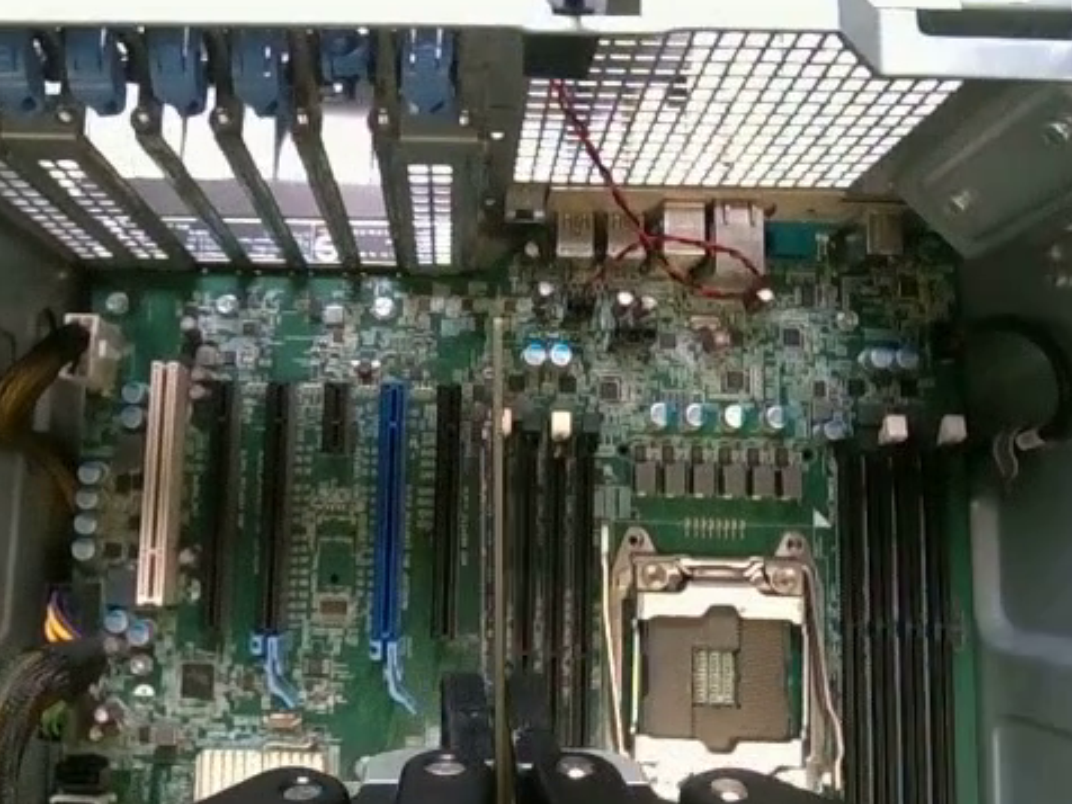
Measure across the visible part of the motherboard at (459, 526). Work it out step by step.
Physical size ~ 31.6 cm
Endpoints: (73, 527), (962, 525)
Size in the image = sqrt((962 - 73)**2 + (527 - 525)**2) = 889 px
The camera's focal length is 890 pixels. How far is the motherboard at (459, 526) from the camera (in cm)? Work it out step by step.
Depth = focal length * physical size / size in the image = 890 * 31.6 / 889 = 31.6 cm
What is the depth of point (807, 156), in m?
0.267
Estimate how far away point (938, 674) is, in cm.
30.4
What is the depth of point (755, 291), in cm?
32.1
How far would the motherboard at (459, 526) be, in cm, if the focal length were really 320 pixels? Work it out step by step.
Depth = focal length * physical size / size in the image = 320 * 31.6 / 889 = 11.4 cm
